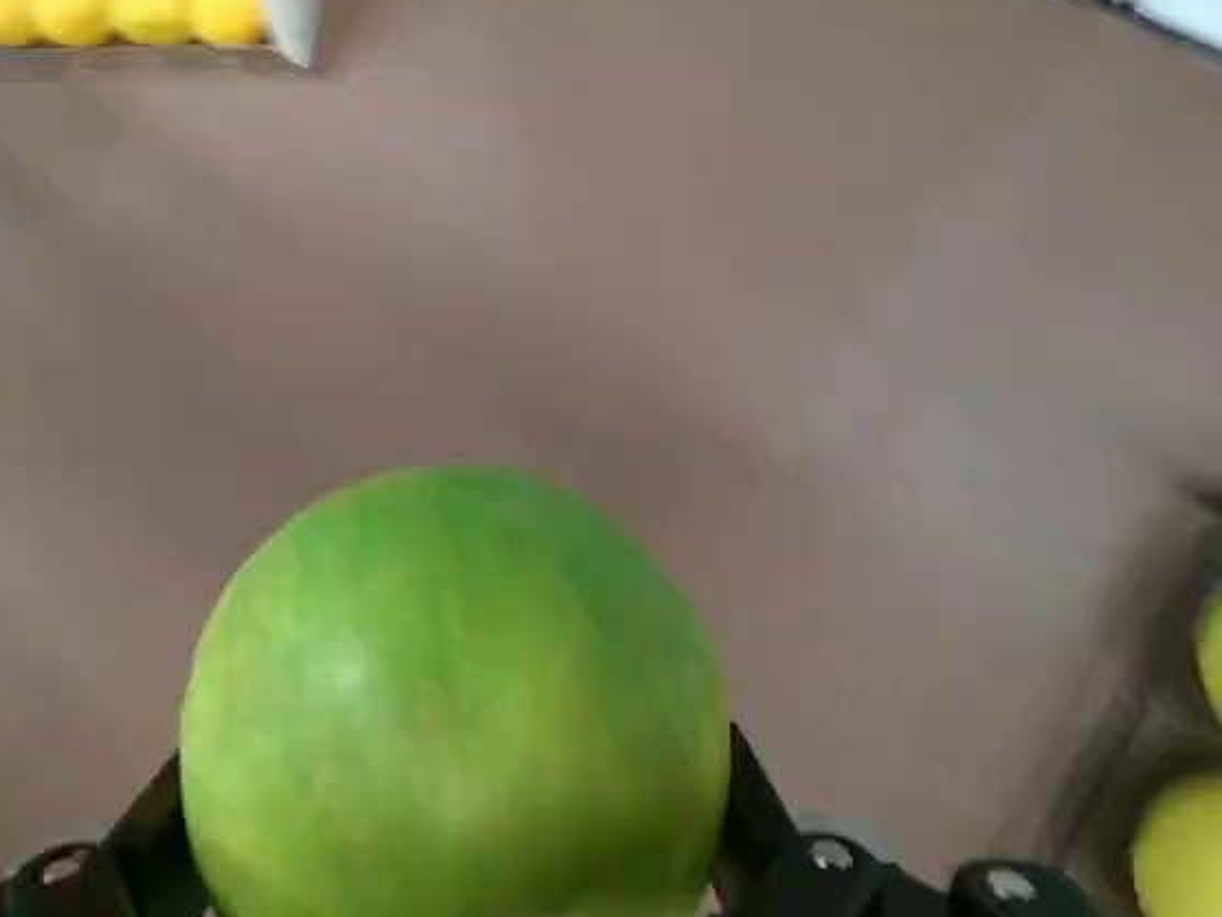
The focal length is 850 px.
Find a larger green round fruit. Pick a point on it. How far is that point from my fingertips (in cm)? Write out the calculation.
Where the fingertips would meet: at (475, 733), depth: about 15.6 cm
Larger green round fruit: at (458, 717), depth: about 9.8 cm
Forward = object depth - fingertip depth = 9.8 - 15.6 = -5.8 cm
Right of the fingertips: about 0.1 cm
Down from the fingertips: about -2.2 cm
Distance = sqrt(forward^2 + right^2 + down^2) = sqrt((-5.8)^2 + 0.1^2 + (-2.2)^2) = 6.2 cm
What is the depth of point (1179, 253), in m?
0.457
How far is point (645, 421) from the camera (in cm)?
55.3
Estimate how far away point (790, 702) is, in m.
0.519
